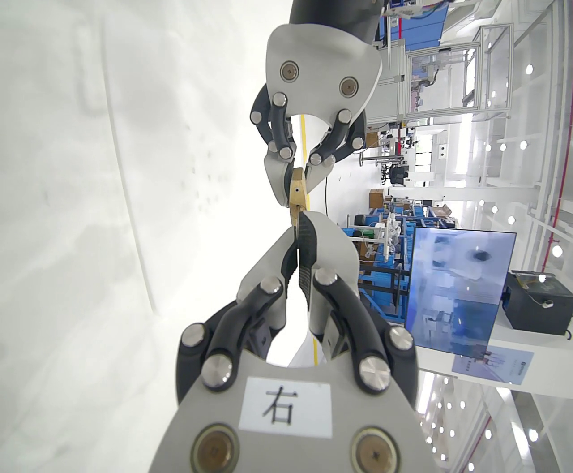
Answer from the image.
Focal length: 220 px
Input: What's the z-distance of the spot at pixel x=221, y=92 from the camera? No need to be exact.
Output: 28 centimetres, roughly.
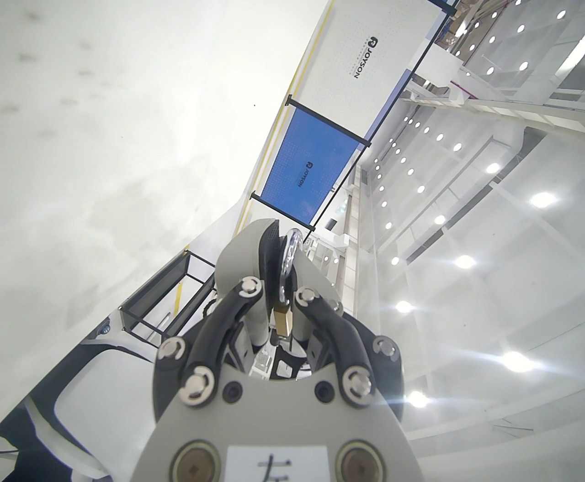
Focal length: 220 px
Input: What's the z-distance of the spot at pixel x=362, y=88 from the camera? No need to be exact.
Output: 225 centimetres, roughly.
